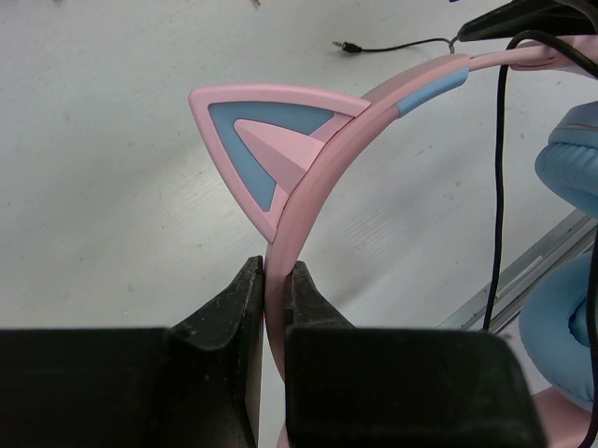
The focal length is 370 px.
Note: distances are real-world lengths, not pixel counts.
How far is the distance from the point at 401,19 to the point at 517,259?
0.925 ft

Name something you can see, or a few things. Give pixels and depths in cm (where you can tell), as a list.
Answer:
- cable (499, 187)
- small jack plug (348, 44): 35.5 cm

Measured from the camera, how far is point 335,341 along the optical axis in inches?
1.34

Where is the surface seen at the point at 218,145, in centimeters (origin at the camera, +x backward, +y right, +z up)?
(-11.0, -2.2, 2.5)

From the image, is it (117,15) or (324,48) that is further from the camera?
(324,48)

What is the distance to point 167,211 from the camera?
315mm

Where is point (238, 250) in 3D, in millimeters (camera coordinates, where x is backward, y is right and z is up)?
(-327, -47, -21)

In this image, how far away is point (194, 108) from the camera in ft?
0.347

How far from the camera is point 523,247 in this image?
15.56 inches

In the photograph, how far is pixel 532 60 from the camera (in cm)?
11.6

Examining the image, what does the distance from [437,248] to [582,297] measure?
0.702 feet

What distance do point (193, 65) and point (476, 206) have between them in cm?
31.2

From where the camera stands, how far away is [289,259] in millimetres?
124

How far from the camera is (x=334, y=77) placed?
0.354 metres

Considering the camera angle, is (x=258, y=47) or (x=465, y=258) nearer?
(x=258, y=47)

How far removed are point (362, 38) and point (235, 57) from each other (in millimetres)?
128

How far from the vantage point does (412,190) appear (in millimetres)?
368

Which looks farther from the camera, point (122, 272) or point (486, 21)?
point (122, 272)
